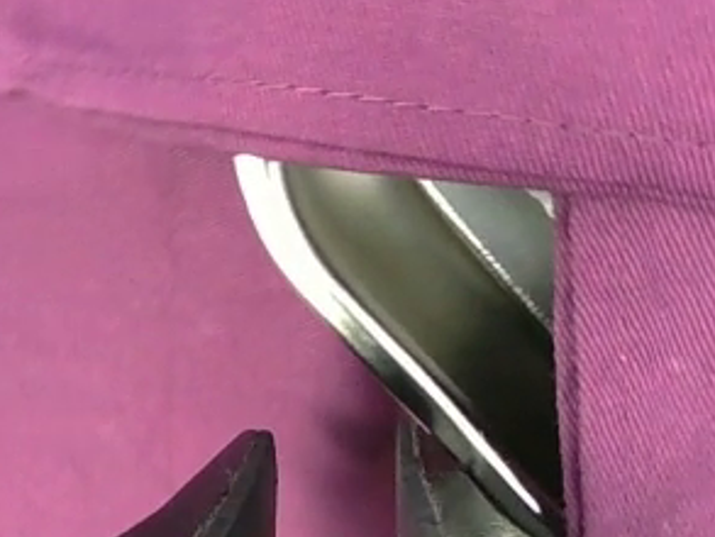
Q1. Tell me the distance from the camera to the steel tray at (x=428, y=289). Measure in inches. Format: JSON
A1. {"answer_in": 5.3}

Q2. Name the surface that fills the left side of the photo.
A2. A plain pinkish-purple surface.

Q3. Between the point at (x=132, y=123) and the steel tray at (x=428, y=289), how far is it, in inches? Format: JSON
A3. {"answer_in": 2.1}

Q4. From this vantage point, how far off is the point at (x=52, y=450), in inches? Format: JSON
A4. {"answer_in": 6.9}

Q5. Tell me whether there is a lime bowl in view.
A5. No, there is no lime bowl in view.

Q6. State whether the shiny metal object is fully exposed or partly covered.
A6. The shiny metal object is partly covered by purple fabric.

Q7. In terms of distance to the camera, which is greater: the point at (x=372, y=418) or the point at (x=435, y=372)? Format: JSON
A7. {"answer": "point at (x=372, y=418)"}

